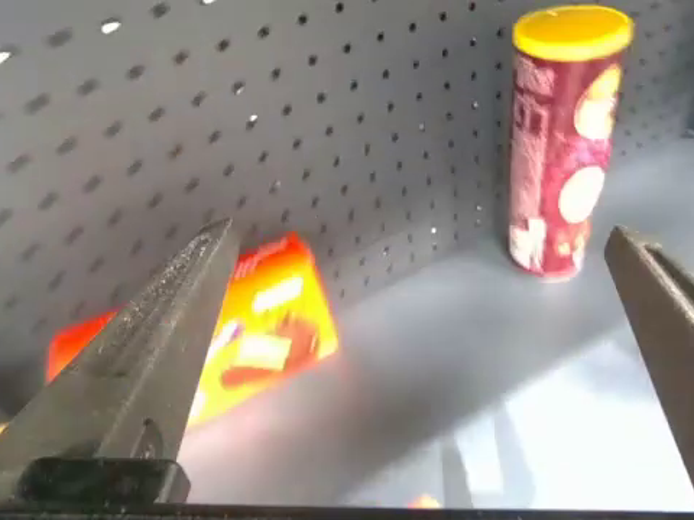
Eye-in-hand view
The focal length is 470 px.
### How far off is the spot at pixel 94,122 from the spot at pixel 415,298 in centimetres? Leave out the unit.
27.5

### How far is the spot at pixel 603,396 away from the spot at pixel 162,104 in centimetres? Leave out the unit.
34.8

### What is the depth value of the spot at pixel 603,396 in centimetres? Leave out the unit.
33.1

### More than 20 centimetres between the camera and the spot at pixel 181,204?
Yep

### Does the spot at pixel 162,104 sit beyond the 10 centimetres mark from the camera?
Yep

